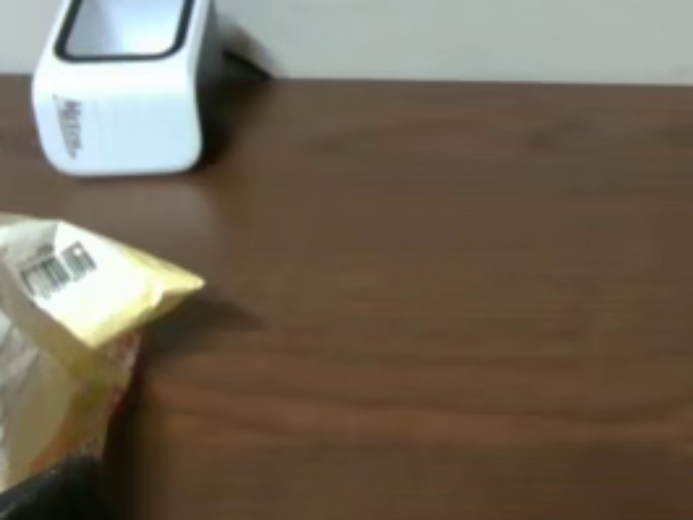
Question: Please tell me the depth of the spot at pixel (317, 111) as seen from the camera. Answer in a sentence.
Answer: That's 56.7 centimeters.

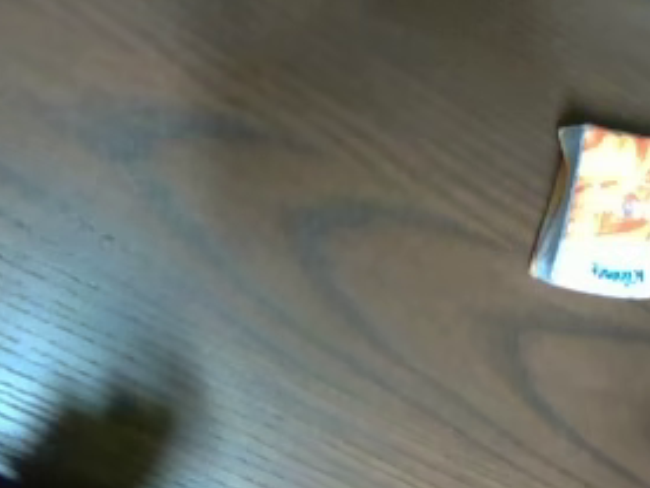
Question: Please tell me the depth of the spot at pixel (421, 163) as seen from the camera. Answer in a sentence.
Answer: That's 35.8 centimeters.

